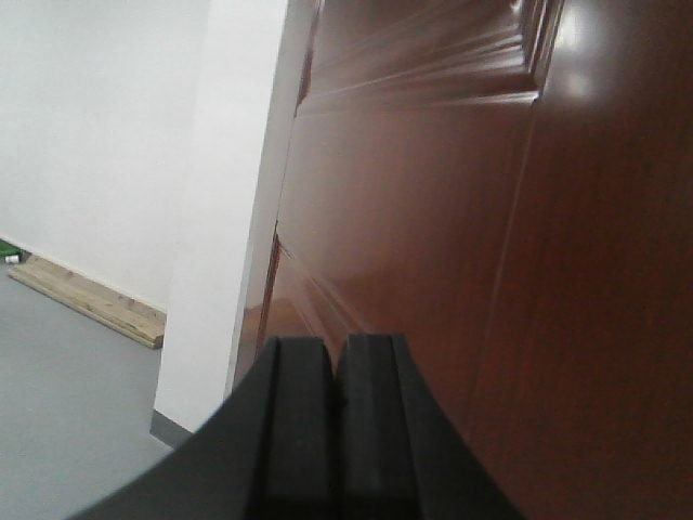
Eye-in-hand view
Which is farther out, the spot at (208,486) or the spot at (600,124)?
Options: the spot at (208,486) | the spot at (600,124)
the spot at (600,124)

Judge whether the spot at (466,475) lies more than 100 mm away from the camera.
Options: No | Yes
No

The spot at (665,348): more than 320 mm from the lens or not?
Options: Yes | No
No

